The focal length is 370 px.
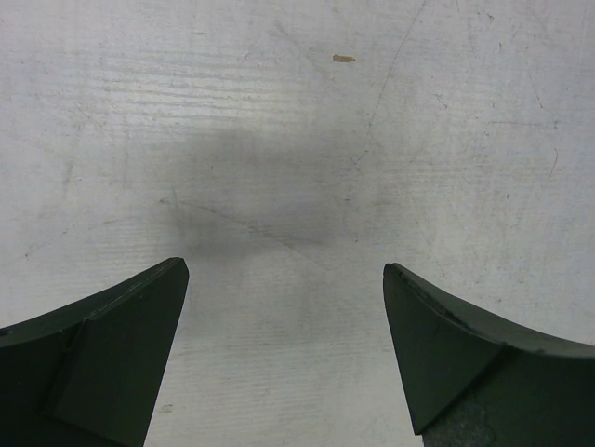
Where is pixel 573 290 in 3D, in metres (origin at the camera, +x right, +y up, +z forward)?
(0.205, -0.046, 0.267)

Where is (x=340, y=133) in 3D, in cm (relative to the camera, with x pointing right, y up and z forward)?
(2.5, 5.3, 20.6)

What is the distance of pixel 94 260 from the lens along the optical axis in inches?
7.74

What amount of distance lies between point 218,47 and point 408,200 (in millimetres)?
138

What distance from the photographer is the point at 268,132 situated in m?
0.199

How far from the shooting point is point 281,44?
0.620 ft

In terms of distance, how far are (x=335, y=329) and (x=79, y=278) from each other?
0.503 ft

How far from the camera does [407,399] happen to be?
11.8 centimetres

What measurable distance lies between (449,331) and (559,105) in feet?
0.718

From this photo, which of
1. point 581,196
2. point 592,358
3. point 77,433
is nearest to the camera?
point 592,358

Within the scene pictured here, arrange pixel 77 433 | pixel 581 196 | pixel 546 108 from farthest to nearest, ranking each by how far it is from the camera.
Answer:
pixel 581 196 → pixel 546 108 → pixel 77 433

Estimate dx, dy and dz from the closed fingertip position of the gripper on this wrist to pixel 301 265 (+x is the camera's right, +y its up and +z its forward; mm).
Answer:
(9, -6, 72)

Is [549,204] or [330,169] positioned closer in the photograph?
[330,169]

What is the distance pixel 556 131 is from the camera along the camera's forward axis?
0.762ft

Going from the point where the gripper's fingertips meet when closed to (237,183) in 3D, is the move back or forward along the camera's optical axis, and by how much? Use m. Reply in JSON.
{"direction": "forward", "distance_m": 0.053}

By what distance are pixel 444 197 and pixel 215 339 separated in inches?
6.57

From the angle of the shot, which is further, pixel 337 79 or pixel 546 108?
pixel 546 108

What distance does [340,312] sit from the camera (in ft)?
0.769

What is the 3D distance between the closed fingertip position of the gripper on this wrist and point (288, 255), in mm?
69

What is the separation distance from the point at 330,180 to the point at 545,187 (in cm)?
14.9

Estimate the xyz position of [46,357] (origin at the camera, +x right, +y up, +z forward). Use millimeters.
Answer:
(-47, -24, 68)

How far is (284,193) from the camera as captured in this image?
20.8cm

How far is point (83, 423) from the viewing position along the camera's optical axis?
81mm

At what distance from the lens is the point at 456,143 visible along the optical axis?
0.221 meters

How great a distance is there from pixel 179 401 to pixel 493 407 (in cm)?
20.9

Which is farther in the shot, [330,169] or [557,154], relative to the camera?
[557,154]

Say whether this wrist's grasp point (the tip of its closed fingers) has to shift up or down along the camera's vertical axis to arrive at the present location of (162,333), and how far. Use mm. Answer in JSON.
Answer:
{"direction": "down", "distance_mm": 19}
